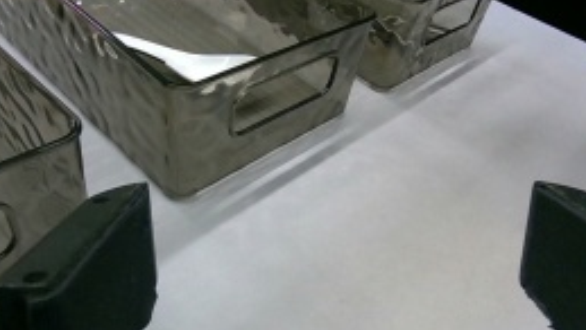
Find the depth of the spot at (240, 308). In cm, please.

22.8

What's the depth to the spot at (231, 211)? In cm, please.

27.0

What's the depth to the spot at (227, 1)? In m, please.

0.396

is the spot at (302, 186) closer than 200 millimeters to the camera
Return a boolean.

false

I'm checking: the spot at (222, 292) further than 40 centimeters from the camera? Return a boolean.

false

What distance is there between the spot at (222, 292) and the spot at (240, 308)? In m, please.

0.012

